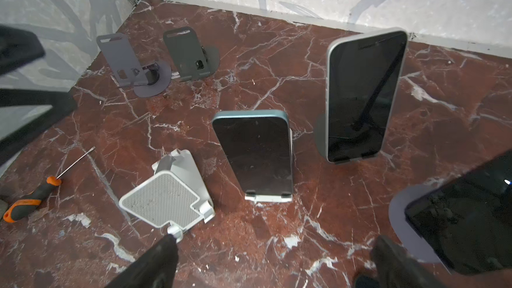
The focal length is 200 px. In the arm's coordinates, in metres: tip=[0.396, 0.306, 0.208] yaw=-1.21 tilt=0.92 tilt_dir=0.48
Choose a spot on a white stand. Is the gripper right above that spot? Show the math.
White stand: at (268, 197)
Going straight down, the gripper lands at: (296, 237)
Error right in the picture ≈ -0.038 m
Error up in the picture ≈ 0.047 m
Picture right, in the arm's axes = (cos(yaw), sin(yaw)) = (cos(-1.21), sin(-1.21)) = (0.353, -0.936)
Picture up, in the arm's axes = (-sin(yaw), cos(yaw)) = (0.936, 0.353)
Move = error right × picture right + error up × picture up = -0.038 × (0.353, -0.936) + 0.047 × (0.936, 0.353) = (0.031, 0.052) m
Target = tip + move = (0.396, 0.306) + (0.031, 0.052) = (0.427, 0.358) m
Distance to move = √(0.031² + 0.052²) = 0.061 m
Lined up (within 0.02 m)? 0.061 ≥ 0.02, so no
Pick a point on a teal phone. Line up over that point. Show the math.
Teal phone: at (257, 154)
Going straight down, the gripper lands at: (296, 237)
Error right in the picture ≈ -0.032 m
Error up in the picture ≈ 0.073 m
Picture right, in the arm's axes = (cos(yaw), sin(yaw)) = (cos(-1.21), sin(-1.21)) = (0.353, -0.936)
Picture up, in the arm's axes = (-sin(yaw), cos(yaw)) = (0.936, 0.353)
Move = error right × picture right + error up × picture up = -0.032 × (0.353, -0.936) + 0.073 × (0.936, 0.353) = (0.057, 0.056) m
Target = tip + move = (0.396, 0.306) + (0.057, 0.056) = (0.453, 0.362) m
Distance to move = √(0.057² + 0.056²) = 0.080 m
Lined up already (within 0.02 m)? 0.080 ≥ 0.02, so no
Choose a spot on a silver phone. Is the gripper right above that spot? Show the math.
Silver phone: at (363, 94)
Going straight down, the gripper lands at: (296, 237)
Error right in the picture ≈ 0.080 m
Error up in the picture ≈ 0.125 m
Picture right, in the arm's axes = (cos(yaw), sin(yaw)) = (cos(-1.21), sin(-1.21)) = (0.353, -0.936)
Picture up, in the arm's axes = (-sin(yaw), cos(yaw)) = (0.936, 0.353)
Move = error right × picture right + error up × picture up = 0.080 × (0.353, -0.936) + 0.125 × (0.936, 0.353) = (0.145, -0.031) m
Target = tip + move = (0.396, 0.306) + (0.145, -0.031) = (0.541, 0.275) m
Distance to move = √(0.145² + (-0.031)²) = 0.148 m
Lined up (within 0.02 m)? 0.148 ≥ 0.02, so no
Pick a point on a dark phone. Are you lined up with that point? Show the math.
Dark phone: at (490, 206)
Going straight down, the gripper lands at: (296, 237)
Error right in the picture ≈ 0.166 m
Error up in the picture ≈ 0.025 m
Picture right, in the arm's axes = (cos(yaw), sin(yaw)) = (cos(-1.21), sin(-1.21)) = (0.353, -0.936)
Picture up, in the arm's axes = (-sin(yaw), cos(yaw)) = (0.936, 0.353)
Move = error right × picture right + error up × picture up = 0.166 × (0.353, -0.936) + 0.025 × (0.936, 0.353) = (0.082, -0.147) m
Target = tip + move = (0.396, 0.306) + (0.082, -0.147) = (0.478, 0.159) m
Distance to move = √(0.082² + (-0.147)²) = 0.168 m
Lined up (within 0.02 m)? 0.168 ≥ 0.02, so no
